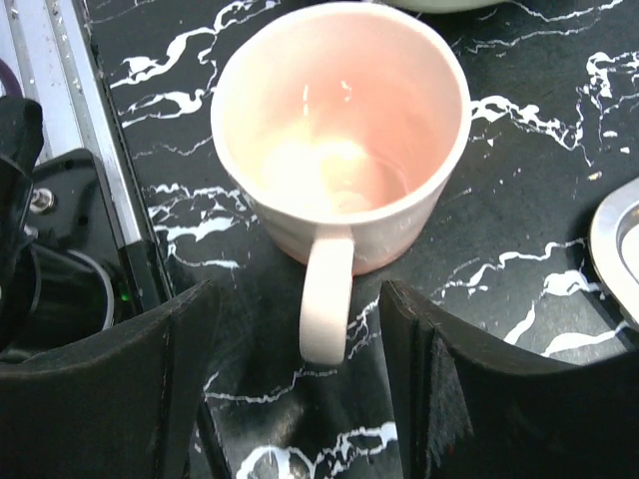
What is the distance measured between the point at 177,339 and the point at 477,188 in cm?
17.4

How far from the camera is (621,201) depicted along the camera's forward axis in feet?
0.623

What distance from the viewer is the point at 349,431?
18.0 cm

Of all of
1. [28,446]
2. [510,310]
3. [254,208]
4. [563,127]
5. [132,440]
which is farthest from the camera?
[563,127]

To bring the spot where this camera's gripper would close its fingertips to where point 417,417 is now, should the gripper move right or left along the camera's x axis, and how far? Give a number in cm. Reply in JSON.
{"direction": "right", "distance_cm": 3.3}

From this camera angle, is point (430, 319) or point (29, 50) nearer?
point (430, 319)

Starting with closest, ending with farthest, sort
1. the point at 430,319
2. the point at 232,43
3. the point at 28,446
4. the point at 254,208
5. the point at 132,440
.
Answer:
the point at 28,446 < the point at 132,440 < the point at 430,319 < the point at 254,208 < the point at 232,43

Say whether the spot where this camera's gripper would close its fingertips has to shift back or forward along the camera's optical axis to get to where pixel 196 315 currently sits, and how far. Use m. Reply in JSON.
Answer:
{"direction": "back", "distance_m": 0.031}

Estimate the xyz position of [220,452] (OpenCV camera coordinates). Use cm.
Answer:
(-4.7, 9.8, 18.3)

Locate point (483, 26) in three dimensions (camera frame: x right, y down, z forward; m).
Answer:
(0.103, -0.137, 0.245)

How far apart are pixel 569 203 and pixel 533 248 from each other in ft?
0.110

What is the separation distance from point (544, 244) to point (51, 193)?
10.83 inches

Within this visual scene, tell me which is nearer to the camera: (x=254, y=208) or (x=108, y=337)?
(x=108, y=337)

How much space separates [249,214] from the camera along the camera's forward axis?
0.716 ft

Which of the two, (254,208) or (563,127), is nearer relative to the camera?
(254,208)

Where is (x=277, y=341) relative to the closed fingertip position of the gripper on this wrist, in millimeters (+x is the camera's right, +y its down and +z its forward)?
(-13, 32, 46)

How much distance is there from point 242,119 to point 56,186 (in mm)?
150

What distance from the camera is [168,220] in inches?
8.72

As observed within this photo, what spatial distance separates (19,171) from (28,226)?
0.134 meters

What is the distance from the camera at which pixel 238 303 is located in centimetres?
20.3

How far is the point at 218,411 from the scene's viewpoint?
187 mm

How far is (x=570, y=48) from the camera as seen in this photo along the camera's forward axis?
23.5 centimetres

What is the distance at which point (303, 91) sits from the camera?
0.579 feet

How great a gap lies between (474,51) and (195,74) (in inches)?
6.96

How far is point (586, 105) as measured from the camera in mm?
222

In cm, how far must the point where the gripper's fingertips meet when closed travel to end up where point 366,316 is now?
5.9

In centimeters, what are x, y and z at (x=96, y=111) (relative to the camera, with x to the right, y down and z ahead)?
(-14.4, -8.5, 25.1)
